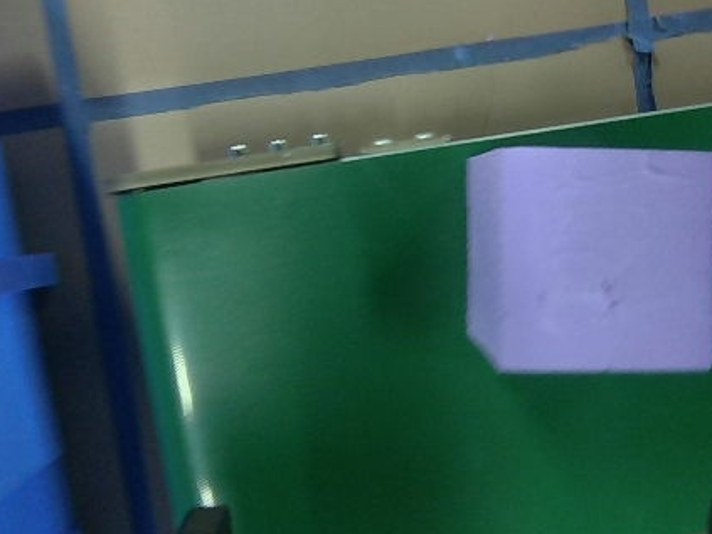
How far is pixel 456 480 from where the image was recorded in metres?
0.266

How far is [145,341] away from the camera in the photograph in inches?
10.54

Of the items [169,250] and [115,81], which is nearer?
[169,250]

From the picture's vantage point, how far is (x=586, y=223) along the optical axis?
0.710ft

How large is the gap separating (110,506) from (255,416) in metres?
0.120

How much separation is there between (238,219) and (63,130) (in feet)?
0.388

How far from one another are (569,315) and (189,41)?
0.201 meters

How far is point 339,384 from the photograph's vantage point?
265mm

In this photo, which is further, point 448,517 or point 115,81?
point 115,81

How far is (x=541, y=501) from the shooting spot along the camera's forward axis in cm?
26.5

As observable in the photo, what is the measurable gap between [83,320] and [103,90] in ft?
0.321

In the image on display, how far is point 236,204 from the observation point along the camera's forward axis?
261mm

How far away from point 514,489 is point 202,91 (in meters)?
0.201

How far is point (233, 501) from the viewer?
0.270 m

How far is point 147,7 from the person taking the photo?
327mm

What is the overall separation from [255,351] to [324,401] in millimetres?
29

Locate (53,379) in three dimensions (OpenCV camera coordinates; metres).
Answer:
(-0.129, 0.048, 0.343)

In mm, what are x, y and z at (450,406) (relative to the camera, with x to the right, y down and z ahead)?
(32, 47, 264)

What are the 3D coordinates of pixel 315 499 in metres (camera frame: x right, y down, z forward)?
(-0.013, 0.079, 0.268)

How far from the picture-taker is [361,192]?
0.849ft
